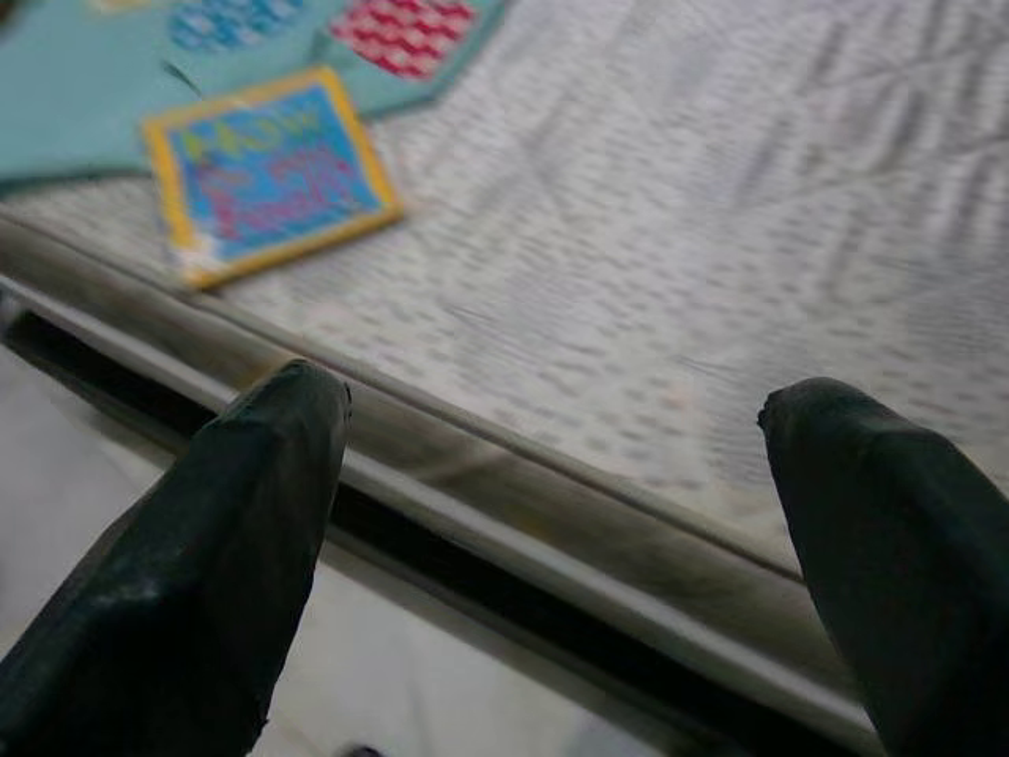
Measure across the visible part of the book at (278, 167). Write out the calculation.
True size ≈ 16.0 cm
Edge pixels: (162, 208), (366, 137)
Size in the image = √((366 - 162)² + (208 - 137)²) = 216 px
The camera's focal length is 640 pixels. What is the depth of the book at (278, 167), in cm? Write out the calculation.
Distance from the camera = focal length × true size / size in the image = 640 × 16.0 / 216 = 47.4 cm
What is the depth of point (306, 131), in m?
0.50
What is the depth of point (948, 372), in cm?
34.5
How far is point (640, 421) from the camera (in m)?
0.35
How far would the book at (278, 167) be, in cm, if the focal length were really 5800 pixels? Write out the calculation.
Distance from the camera = focal length × true size / size in the image = 5800 × 16.0 / 216 = 429.6 cm
